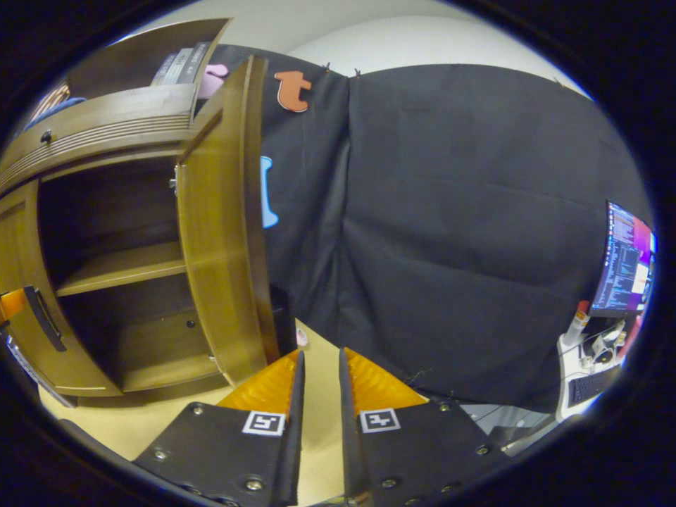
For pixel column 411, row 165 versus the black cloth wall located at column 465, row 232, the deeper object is pixel column 411, row 165.
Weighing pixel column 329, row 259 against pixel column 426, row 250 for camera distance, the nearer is pixel column 426, row 250.
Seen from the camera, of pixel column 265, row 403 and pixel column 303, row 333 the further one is pixel column 303, row 333.
